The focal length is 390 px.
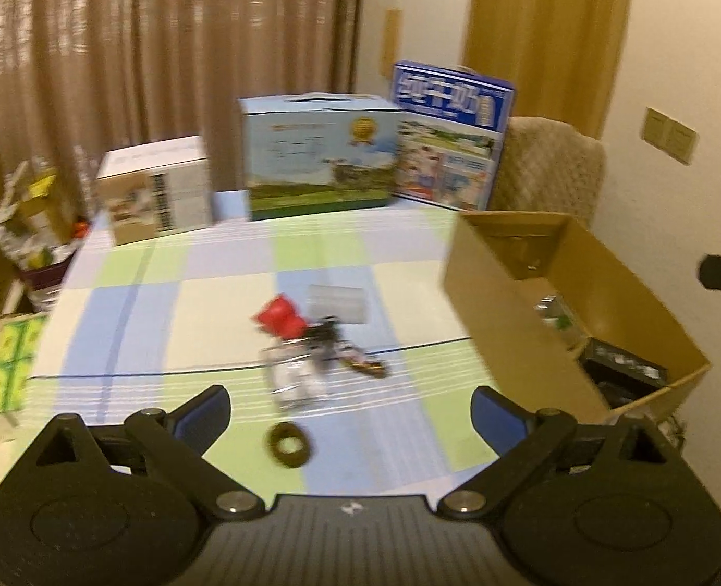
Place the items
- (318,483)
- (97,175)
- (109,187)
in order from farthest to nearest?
(97,175) > (109,187) > (318,483)

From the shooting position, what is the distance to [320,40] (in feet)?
4.038

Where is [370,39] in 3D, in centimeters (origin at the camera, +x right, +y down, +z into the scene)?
(4.0, -87.2, 113.9)

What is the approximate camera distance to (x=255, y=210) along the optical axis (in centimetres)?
66.0

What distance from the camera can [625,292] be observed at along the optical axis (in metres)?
0.449

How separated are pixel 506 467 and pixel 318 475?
313 mm

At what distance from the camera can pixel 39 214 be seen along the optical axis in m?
0.803

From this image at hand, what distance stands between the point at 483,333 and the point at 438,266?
183 millimetres

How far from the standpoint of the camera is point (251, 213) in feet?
2.165

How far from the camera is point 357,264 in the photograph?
0.606 m

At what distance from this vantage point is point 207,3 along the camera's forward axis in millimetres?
1050

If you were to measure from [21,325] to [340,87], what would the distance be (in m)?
1.355

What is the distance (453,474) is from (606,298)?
1.135 feet

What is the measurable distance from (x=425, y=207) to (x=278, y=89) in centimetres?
94.1

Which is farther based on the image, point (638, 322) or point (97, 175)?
point (97, 175)

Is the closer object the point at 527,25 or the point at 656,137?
the point at 527,25

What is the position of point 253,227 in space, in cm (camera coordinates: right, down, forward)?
(-18.8, -11.5, 66.0)

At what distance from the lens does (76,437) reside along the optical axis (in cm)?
6.8

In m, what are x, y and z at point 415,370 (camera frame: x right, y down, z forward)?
(0.065, 0.093, 0.456)

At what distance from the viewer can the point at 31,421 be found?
1.035 feet

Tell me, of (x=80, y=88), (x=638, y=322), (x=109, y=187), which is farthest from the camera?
(x=80, y=88)

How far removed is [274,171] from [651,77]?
958 mm

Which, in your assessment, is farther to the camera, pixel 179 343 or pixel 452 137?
pixel 452 137
